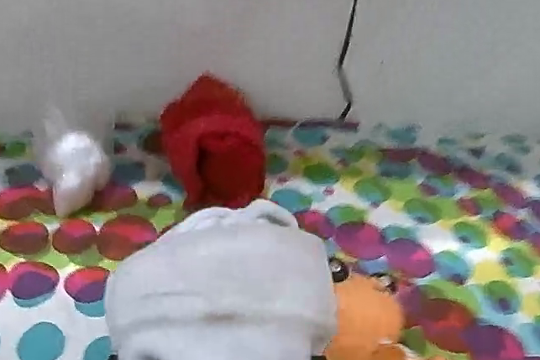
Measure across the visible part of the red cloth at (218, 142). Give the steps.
Physical size ≈ 5.5 cm
Edge pixels: (169, 164), (260, 124)
Apparent size = √((260 − 169)² + (164 − 124)²) = 99 px
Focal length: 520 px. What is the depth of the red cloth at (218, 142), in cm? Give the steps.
Depth = focal length × physical size / apparent size = 520 × 5.5 / 99 = 28.9 cm
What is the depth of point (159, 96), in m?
0.358
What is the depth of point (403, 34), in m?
0.325
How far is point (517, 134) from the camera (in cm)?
37.7
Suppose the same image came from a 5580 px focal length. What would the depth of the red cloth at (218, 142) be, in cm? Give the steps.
Depth = focal length × physical size / apparent size = 5580 × 5.5 / 99 = 310.0 cm
